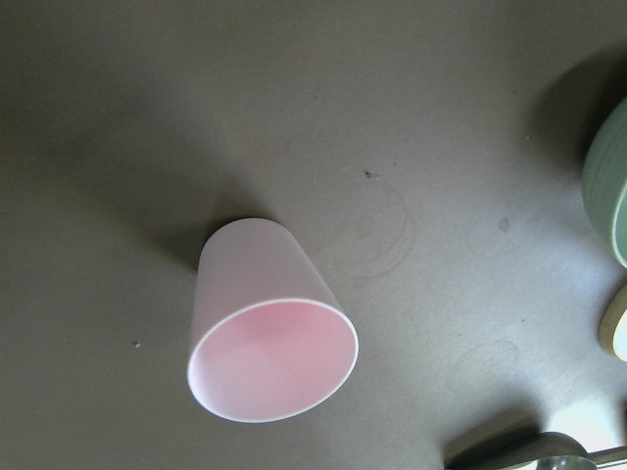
Tell me how far into the scene pixel 126,393 sits, measured from the camera.
0.300 meters
Let me check the distance from pixel 126,393 to pixel 221,242.
0.142 meters
If you stretched a string from pixel 269,75 straight to pixel 324,160, how long would it be?
0.054 meters
For the log: distance between pixel 19,234 and pixel 177,156?
0.088 meters
What depth does the camera see pixel 203,71 at?
0.206 meters
Does pixel 269,75 lie beyond 0.52 meters of the camera? Write 1 for yes and 0 for no.
0
What depth does the camera see pixel 19,234 at?
0.224 meters
